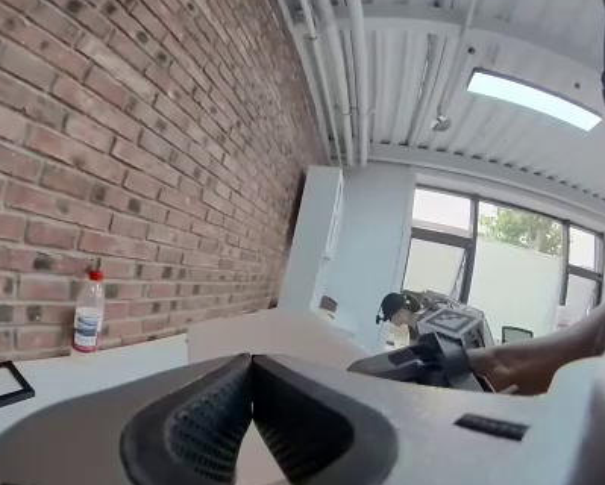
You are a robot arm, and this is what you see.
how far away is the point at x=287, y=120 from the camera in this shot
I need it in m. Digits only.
1.41
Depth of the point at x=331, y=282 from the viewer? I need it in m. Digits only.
2.93
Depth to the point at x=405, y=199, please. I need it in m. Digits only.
3.03
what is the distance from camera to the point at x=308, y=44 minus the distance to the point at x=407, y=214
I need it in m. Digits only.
-1.64
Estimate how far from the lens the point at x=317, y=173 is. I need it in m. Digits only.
1.83
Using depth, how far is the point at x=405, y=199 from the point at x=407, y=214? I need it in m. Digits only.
0.21
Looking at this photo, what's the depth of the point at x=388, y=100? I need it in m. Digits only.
2.28
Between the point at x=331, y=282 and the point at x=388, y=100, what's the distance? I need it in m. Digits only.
2.21
